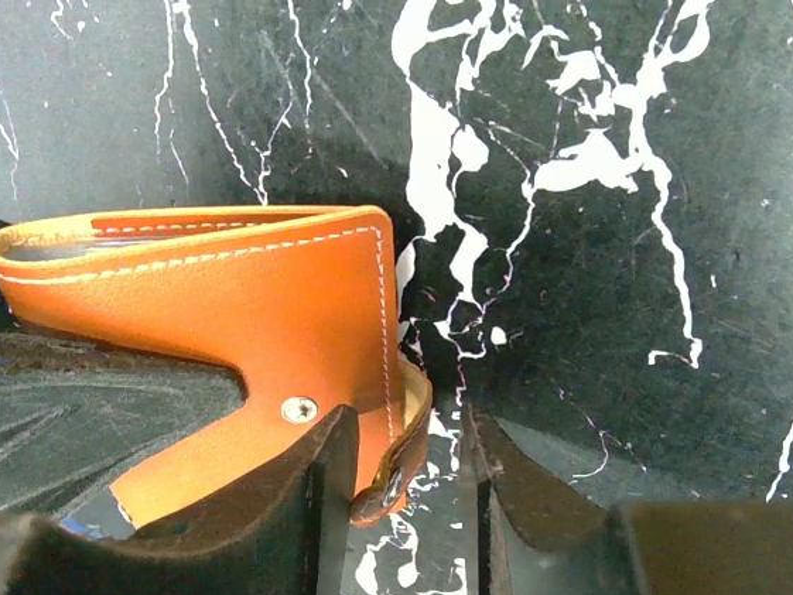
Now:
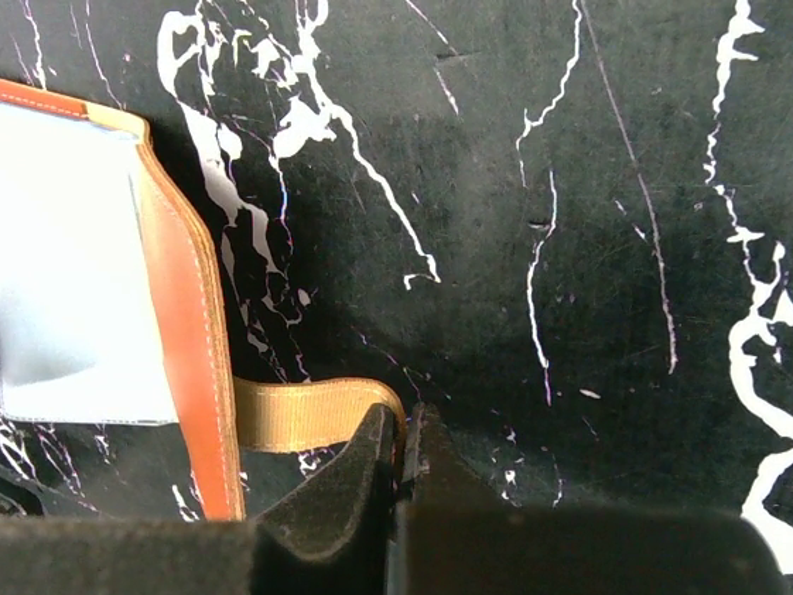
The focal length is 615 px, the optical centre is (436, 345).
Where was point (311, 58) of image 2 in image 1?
[648, 95]
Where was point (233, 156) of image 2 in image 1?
[468, 166]
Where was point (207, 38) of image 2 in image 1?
[492, 21]
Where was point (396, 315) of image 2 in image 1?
[618, 384]
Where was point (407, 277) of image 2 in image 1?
[655, 353]
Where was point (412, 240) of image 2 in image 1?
[683, 321]
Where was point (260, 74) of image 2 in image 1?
[558, 88]
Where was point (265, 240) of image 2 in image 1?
[470, 267]
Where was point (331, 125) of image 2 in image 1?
[636, 175]
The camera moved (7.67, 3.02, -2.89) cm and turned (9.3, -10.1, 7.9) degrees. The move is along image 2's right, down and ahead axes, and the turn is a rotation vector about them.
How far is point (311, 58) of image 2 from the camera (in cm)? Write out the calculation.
Match in image 1: (648, 95)
Lens distortion: small
Corrected for the turn = (648, 95) rotated by (-9.3, 10.1, -7.9) degrees = (730, 157)
Disparity in x = 730 - 311 = 419 px
Pixels from centre = 730 - 436 = 294 px
Depth = (focal length * move right - pixels from centre * move ahead) / disparity = (615 * 7.67 - 294 * (-2.89)) / 419 = (4717.05 - (-849.66)) / 419 = 5566.71 / 419 = 13.3 cm
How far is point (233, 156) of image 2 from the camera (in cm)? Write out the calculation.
Match in image 1: (468, 166)
Lens distortion: small
Corrected for the turn = (468, 166) rotated by (-9.3, 10.1, -7.9) degrees = (558, 258)
Disparity in x = 558 - 233 = 325 px
Pixels from centre = 558 - 436 = 122 px
Depth = (focal length * move right - pixels from centre * move ahead) / disparity = (615 * 7.67 - 122 * (-2.89)) / 325 = (4717.05 - (-352.58)) / 325 = 5069.63 / 325 = 15.6 cm
